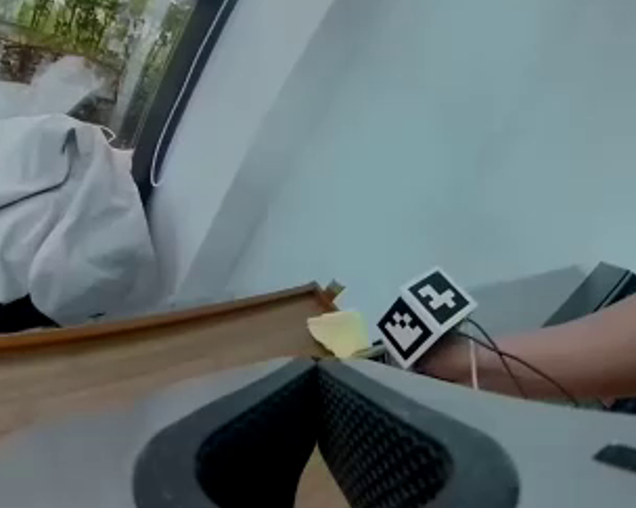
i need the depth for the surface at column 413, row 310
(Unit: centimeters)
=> around 31.4 cm
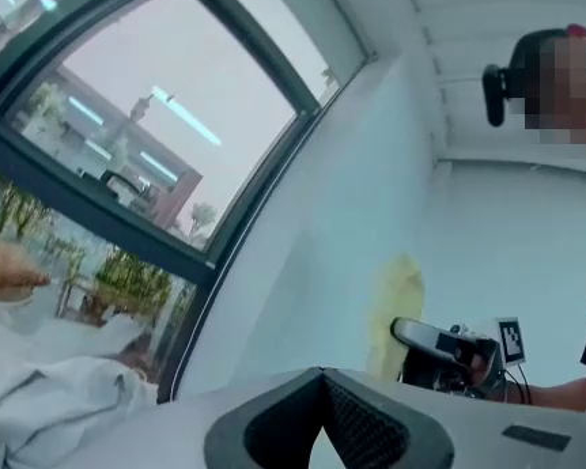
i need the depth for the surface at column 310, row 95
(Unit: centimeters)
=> around 85.1 cm
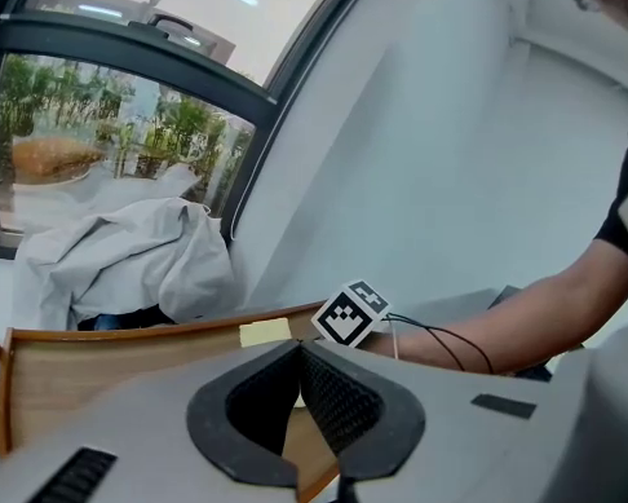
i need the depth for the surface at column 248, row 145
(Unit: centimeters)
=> around 59.2 cm
